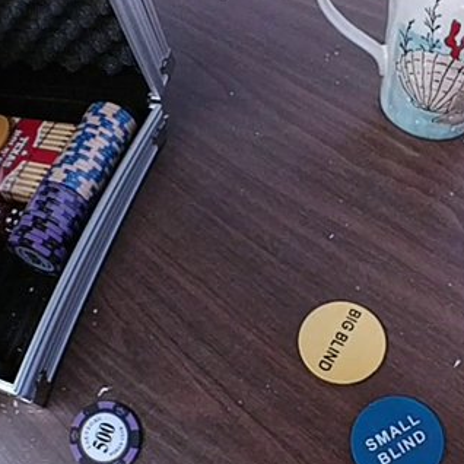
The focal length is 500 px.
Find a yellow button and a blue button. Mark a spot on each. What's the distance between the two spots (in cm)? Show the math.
Yellow button: at (342, 342), depth: about 26.7 cm
Blue button: at (397, 442), depth: about 24.2 cm
Gap across the image: about 5.7 cm
Depth gap = 26.7 - 24.2 = 2.5 cm
Distance = sqrt(gap across the image^2 + depth gap^2) = sqrt(5.7^2 + 2.5^2) = 6.2 cm
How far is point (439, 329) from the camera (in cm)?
27.6
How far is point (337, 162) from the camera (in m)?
0.330
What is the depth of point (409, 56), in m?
0.289
